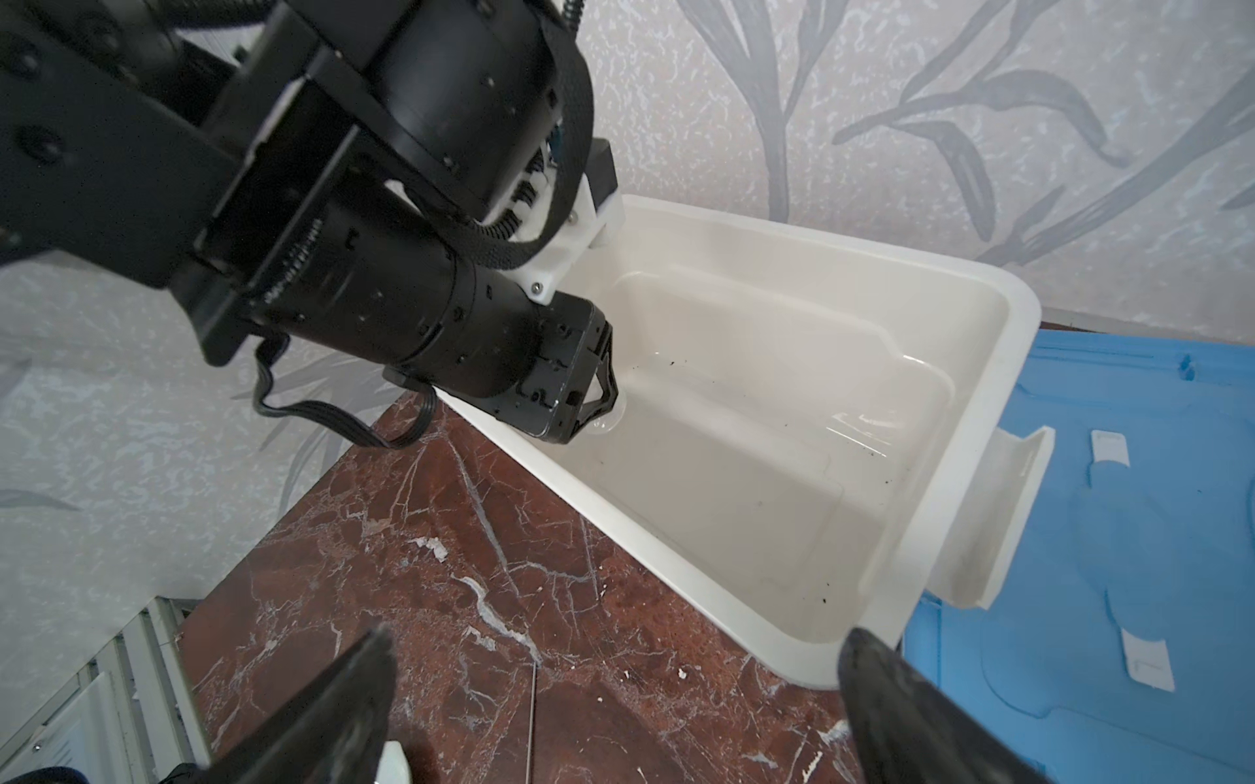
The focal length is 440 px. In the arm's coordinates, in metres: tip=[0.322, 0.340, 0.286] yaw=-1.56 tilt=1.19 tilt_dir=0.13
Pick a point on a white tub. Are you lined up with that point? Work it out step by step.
White tub: at (817, 360)
Spot straight below the gripper: (726, 748)
Error right in the image ≈ 0.120 m
Error up in the image ≈ 0.227 m
Image right, in the arm's axes = (cos(yaw), sin(yaw)) = (cos(-1.56), sin(-1.56)) = (0.011, -1.000)
Image up, in the arm's axes = (-sin(yaw), cos(yaw)) = (1.000, 0.011)
Move = error right × image right + error up × image up = 0.120 × (0.011, -1.000) + 0.227 × (1.000, 0.011) = (0.228, -0.118) m
Goal = tip + move = (0.322, 0.340) + (0.228, -0.118) = (0.550, 0.222) m
Distance to move = √(0.228² + (-0.118)²) = 0.257 m
Lined up (within 0.02 m)? 0.257 ≥ 0.02, so no
